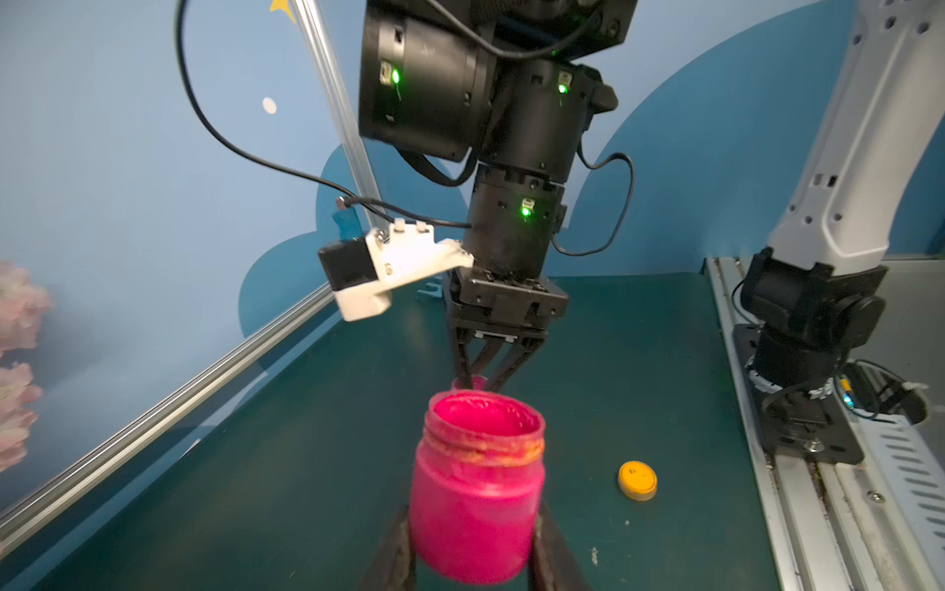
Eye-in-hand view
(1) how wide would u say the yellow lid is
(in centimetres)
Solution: 3.5 cm.
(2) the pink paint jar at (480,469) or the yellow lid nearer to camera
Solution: The pink paint jar.
